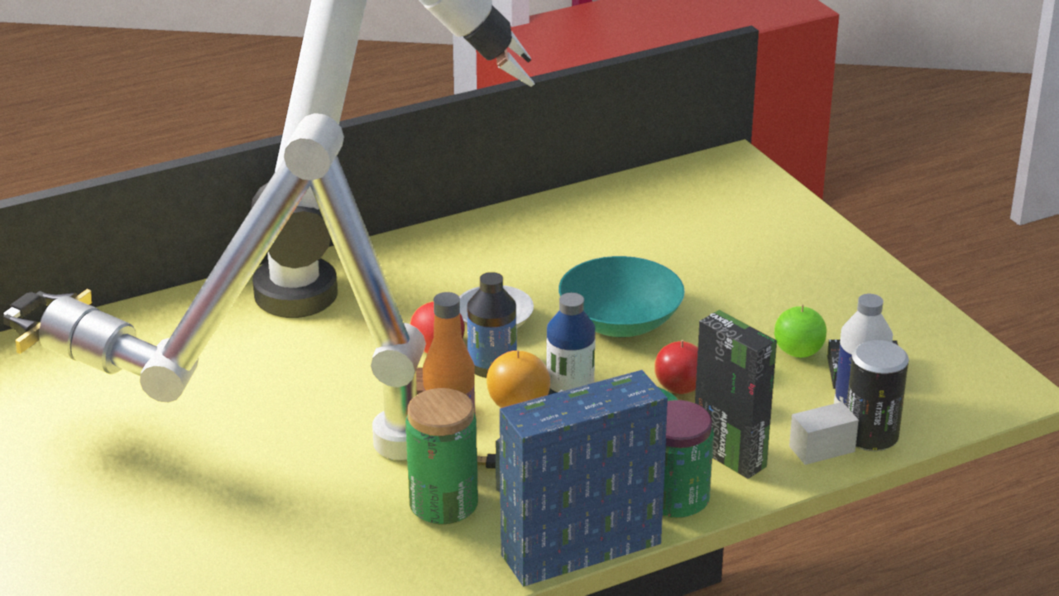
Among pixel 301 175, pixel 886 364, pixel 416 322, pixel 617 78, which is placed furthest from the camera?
pixel 617 78

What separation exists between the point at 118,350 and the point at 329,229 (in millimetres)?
301

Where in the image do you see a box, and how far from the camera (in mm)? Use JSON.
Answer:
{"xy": [582, 476], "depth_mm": 2122}

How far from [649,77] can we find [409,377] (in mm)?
786

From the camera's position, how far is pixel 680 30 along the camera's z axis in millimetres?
4269

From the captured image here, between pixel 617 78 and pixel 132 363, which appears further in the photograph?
pixel 617 78

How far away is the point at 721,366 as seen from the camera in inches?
89.89

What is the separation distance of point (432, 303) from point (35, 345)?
1.703 ft

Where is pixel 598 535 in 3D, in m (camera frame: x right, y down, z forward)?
(0.076, 0.262, 2.179)

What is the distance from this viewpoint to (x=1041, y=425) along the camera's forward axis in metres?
2.433

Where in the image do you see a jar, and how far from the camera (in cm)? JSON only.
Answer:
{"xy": [442, 456], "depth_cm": 219.9}

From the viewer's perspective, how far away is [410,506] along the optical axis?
2.269m

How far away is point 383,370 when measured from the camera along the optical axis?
2293mm

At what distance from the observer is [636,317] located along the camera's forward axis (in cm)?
260.9

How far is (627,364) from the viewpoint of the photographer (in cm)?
252.5

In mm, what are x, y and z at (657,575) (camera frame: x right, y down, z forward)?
(222, 481, 3432)

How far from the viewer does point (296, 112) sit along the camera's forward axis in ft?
8.196

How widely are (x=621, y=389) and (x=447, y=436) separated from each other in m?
0.207
